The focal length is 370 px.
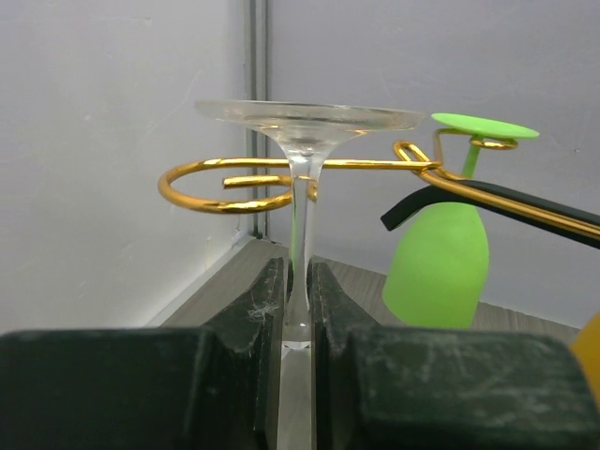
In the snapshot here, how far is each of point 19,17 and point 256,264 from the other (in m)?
0.396

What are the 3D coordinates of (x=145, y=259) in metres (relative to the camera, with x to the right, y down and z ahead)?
(-0.187, 0.039, 0.444)

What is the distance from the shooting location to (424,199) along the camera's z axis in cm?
19.0

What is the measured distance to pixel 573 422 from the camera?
0.096 feet

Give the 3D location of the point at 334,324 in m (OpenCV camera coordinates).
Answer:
(0.008, 0.022, 0.082)

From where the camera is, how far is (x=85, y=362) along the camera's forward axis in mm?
32

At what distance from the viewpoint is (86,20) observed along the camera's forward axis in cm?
30.8

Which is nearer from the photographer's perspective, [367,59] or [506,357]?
[506,357]

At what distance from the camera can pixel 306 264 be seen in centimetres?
13.2

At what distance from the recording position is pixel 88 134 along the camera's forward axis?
33.5 cm

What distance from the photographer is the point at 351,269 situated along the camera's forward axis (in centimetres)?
57.1

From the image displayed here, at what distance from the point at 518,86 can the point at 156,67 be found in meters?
0.425

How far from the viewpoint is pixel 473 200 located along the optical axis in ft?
0.553

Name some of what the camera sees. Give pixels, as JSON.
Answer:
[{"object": "green glass", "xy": [440, 267]}, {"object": "clear wine glass", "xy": [302, 201]}]

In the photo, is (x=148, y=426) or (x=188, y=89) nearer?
(x=148, y=426)

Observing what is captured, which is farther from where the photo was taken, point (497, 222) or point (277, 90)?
point (277, 90)

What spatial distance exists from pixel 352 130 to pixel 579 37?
0.449 meters

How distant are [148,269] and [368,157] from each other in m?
0.348
